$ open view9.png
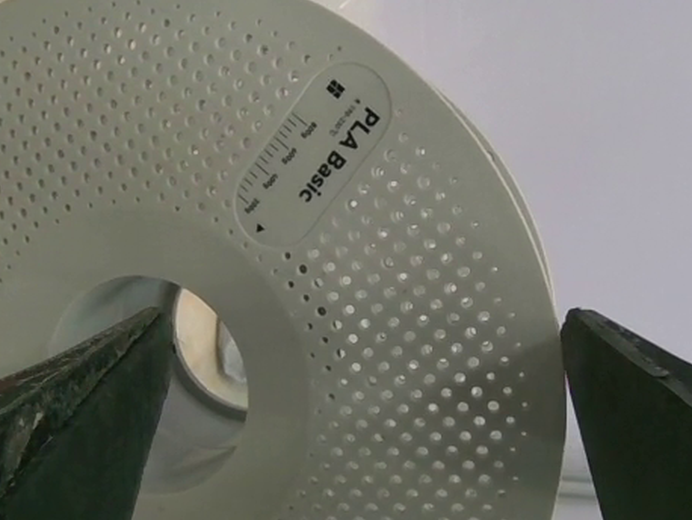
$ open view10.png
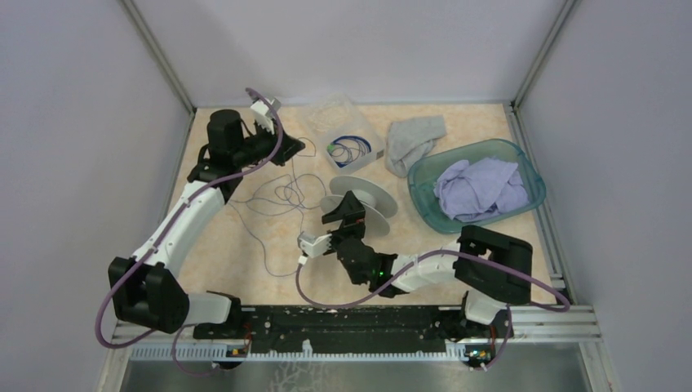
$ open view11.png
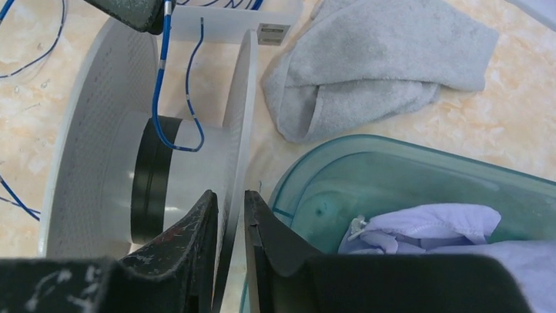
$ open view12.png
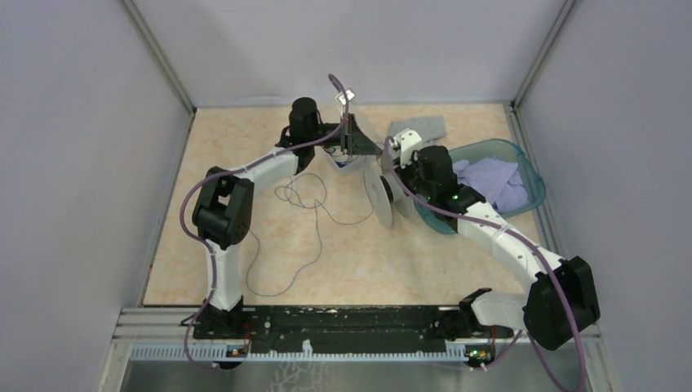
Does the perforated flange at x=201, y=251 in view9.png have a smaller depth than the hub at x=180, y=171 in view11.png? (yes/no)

Yes

